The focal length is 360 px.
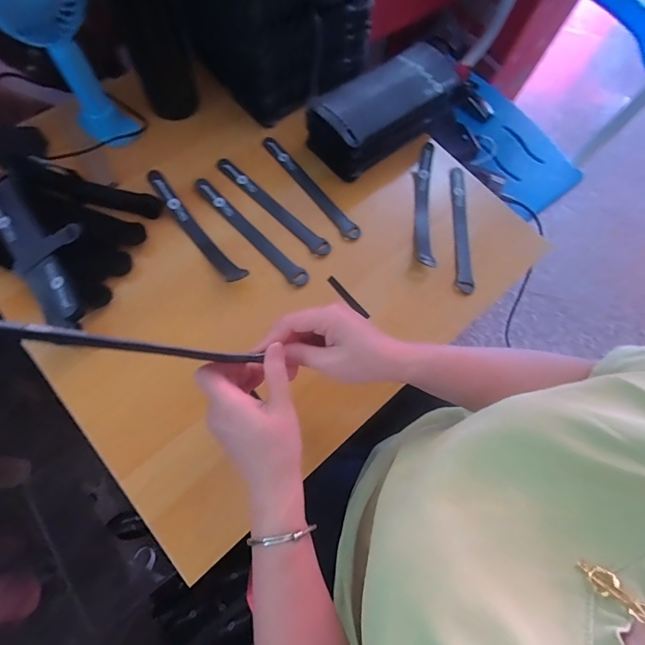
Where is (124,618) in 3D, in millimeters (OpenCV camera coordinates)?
(-362, 541, 665)

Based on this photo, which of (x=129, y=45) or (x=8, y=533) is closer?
(x=129, y=45)

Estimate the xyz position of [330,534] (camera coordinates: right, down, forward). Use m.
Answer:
(0.010, 0.252, 0.432)

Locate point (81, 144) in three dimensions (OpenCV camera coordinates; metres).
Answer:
(-0.344, -0.255, 0.521)

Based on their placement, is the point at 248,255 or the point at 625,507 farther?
the point at 248,255

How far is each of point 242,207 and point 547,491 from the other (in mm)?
436

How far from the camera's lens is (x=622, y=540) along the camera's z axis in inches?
7.29

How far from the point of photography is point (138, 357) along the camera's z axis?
415 mm

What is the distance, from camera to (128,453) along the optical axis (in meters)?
0.380

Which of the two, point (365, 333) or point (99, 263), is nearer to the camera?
point (365, 333)

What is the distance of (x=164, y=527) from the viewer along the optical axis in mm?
359

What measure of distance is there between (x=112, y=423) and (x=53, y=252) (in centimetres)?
20.1

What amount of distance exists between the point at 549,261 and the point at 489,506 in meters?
1.254

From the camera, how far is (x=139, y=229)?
44.9 centimetres

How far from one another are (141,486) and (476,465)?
0.322 meters

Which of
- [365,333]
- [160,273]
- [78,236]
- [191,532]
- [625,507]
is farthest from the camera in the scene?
[160,273]

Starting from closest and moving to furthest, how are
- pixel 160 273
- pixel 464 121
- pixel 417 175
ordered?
1. pixel 160 273
2. pixel 417 175
3. pixel 464 121

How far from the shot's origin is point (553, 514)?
20.4 cm

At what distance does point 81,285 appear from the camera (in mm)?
402

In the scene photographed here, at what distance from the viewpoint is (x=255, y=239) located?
0.470 metres

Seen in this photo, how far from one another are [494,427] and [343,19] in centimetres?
57.8

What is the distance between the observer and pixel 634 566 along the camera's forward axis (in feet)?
0.584

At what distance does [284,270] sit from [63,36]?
0.363 metres
